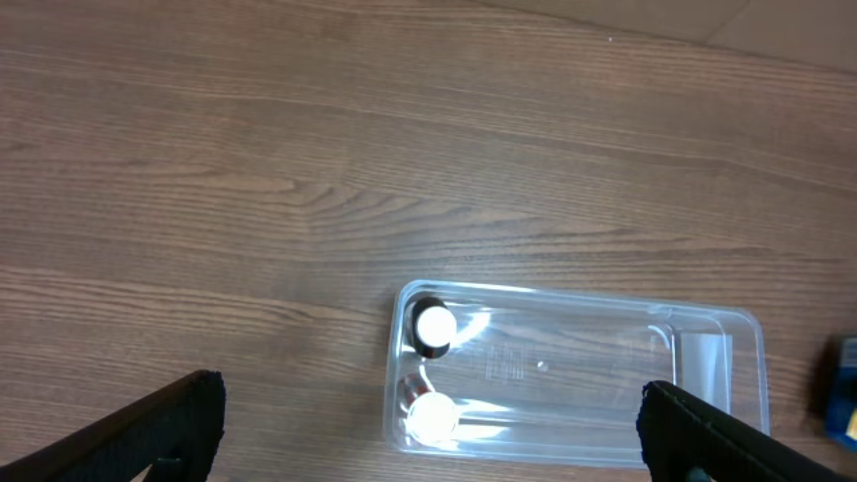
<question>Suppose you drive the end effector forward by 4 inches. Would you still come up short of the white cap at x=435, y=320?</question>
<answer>Yes.</answer>
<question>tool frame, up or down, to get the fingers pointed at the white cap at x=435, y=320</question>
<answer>Down.</answer>
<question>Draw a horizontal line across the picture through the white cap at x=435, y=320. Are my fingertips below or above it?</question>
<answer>Below.</answer>
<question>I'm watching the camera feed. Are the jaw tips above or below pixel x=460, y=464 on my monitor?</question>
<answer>Above.</answer>
